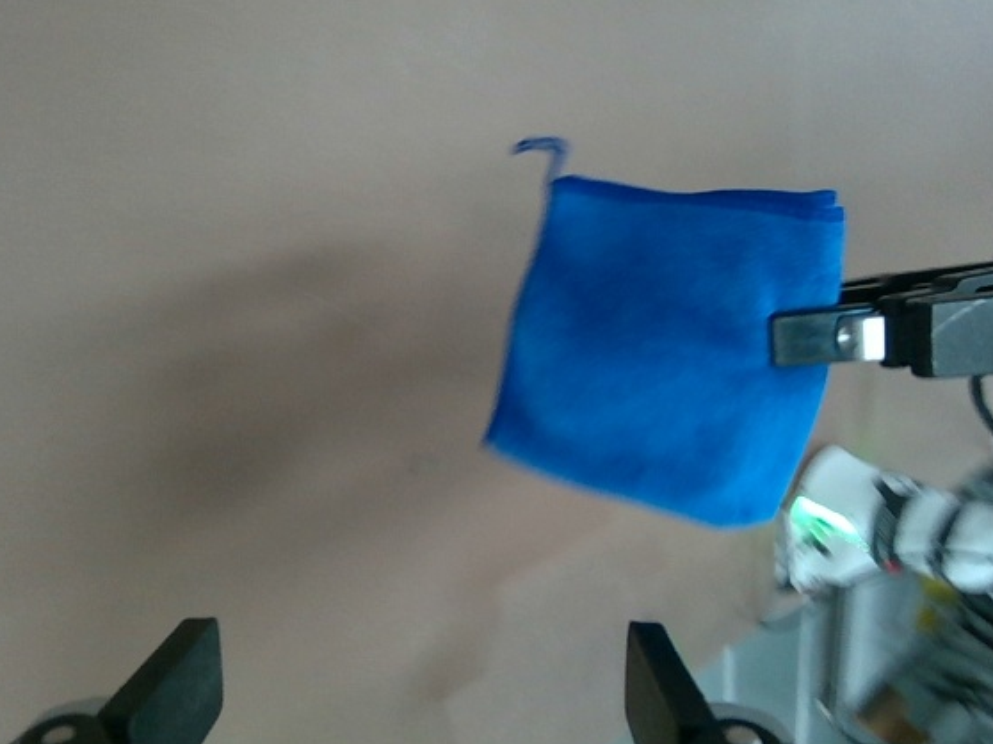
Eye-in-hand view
What move do the gripper fingers need, in their own frame, to reach the towel seen at (645, 394), in millimeters? Right 92mm, up 53mm, forward 158mm
